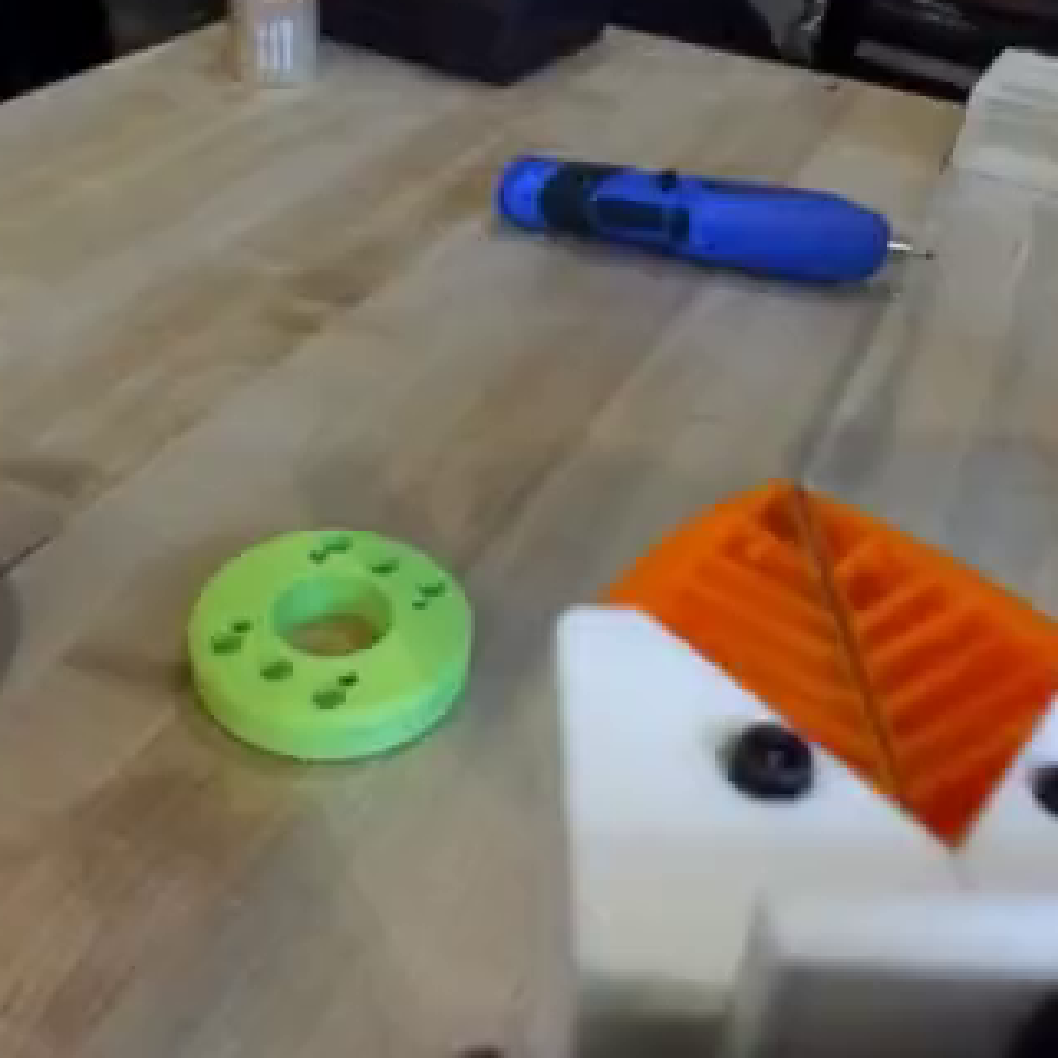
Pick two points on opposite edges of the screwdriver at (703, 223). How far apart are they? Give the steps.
True size: about 4.4 cm
Edge pixels: (697, 263), (710, 178)
Size in the image = sqrt((710 - 697)^2 + (263 - 178)^2) = 86 px
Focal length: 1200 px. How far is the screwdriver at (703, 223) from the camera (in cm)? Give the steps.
Distance from the camera = focal length * true size / size in the image = 1200 * 4.4 / 86 = 61.4 cm
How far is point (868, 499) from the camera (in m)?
0.49
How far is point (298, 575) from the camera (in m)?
0.39
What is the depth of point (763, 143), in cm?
80.7
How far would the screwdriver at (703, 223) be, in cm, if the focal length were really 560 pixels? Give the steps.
Distance from the camera = focal length * true size / size in the image = 560 * 4.4 / 86 = 28.7 cm
